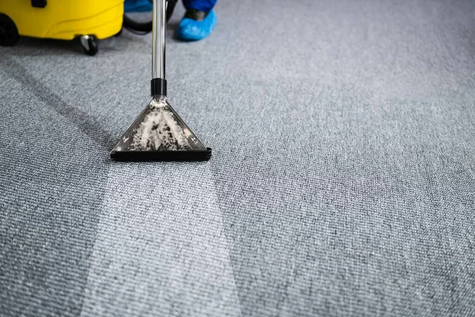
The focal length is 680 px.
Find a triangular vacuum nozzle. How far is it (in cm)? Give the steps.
Location: (160, 137)
Edge pixels: (123, 135), (210, 149)
Span in the image = sqrt((210 - 123)^2 + (149 - 135)^2) = 88 px
Physical span: about 21.9 cm
Distance from the camera = focal length * physical span / span in the image = 680 * 21.9 / 88 = 169.2 cm
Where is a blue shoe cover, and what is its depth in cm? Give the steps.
Location: (196, 27)
Edge pixels: (176, 35), (217, 20)
Span in the image = sqrt((217 - 176)^2 + (35 - 20)^2) = 44 px
Physical span: about 15.6 cm
Distance from the camera = focal length * physical span / span in the image = 680 * 15.6 / 44 = 241.1 cm
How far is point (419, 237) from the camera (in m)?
1.53
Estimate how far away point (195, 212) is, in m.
1.54
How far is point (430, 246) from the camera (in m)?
1.51
